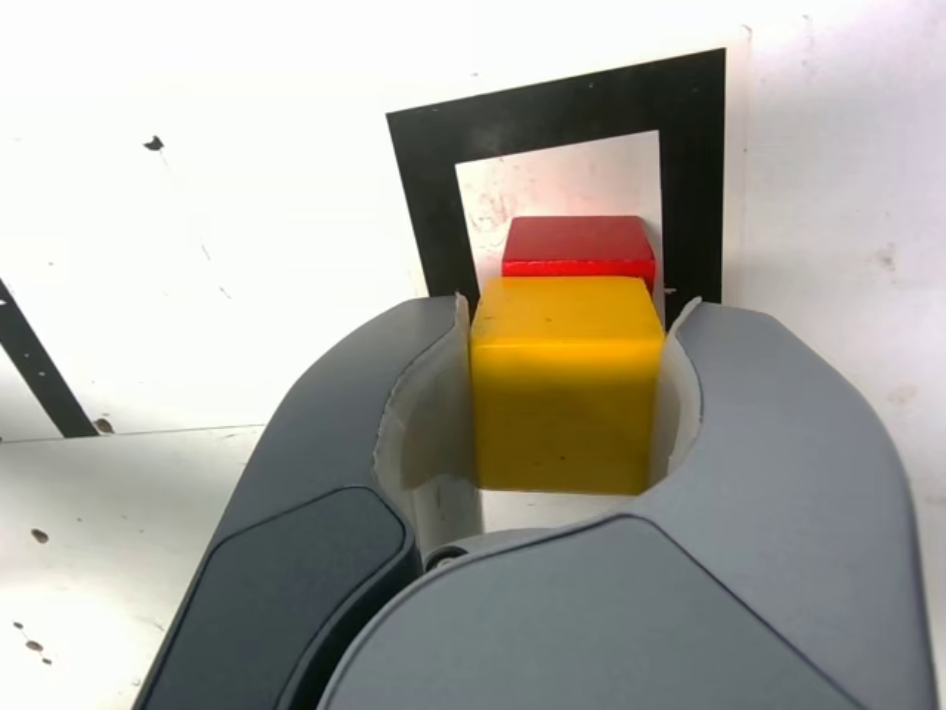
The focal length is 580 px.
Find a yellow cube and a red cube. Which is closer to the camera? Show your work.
Yellow cube: pixel (563, 346), depth ≈ 11.4 cm
Red cube: pixel (543, 244), depth ≈ 16.2 cm
Comparison: 11.4 < 16.2
Answer: yellow cube
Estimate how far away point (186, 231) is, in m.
0.205
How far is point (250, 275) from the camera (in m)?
0.211
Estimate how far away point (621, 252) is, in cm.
15.4
